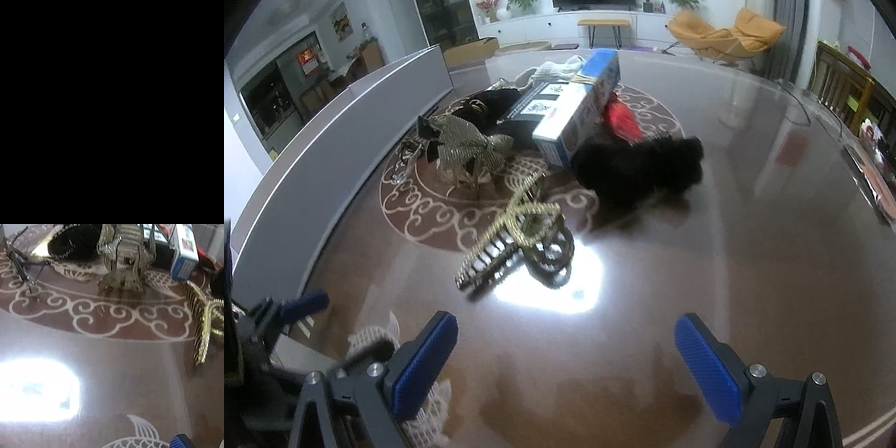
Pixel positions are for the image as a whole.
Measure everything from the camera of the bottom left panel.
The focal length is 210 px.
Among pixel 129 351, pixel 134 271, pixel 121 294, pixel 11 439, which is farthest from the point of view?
pixel 121 294

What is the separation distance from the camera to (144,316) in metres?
0.182

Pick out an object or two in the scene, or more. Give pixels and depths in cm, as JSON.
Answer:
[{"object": "bright lamp glare", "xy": [30, 390], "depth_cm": 12.3}]

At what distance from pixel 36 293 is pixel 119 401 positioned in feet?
0.418

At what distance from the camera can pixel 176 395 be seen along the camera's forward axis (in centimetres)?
13.5

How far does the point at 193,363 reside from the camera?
0.512 ft

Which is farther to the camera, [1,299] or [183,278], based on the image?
[183,278]

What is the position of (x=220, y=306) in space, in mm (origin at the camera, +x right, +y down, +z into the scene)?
(103, -32, 176)

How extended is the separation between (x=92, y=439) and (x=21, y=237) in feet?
1.019

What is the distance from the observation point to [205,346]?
0.146m

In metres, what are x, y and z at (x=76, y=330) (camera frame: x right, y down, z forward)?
(-0.028, -0.005, 0.160)

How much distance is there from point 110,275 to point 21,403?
0.139 metres

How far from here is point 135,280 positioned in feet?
0.626

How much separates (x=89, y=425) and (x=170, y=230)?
0.260 m

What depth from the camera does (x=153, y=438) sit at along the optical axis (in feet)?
0.371

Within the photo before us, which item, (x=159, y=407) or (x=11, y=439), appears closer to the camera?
(x=11, y=439)

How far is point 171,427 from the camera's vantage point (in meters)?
0.119

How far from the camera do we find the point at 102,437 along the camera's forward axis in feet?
0.359
